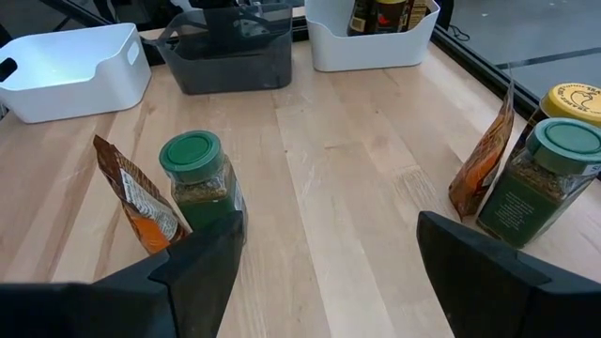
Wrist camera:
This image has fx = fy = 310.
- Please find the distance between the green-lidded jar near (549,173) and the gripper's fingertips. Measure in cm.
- 18.5 cm.
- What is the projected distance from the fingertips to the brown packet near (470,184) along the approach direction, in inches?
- 5.8 in.
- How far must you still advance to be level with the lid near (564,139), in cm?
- 10.0 cm.
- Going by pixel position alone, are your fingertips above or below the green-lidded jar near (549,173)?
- Below.
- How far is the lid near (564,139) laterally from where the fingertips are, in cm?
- Right: 16.3 cm.
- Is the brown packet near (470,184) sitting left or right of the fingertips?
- Right.
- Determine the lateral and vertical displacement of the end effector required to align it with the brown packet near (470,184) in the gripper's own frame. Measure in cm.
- Right: 13.5 cm and down: 4.8 cm.
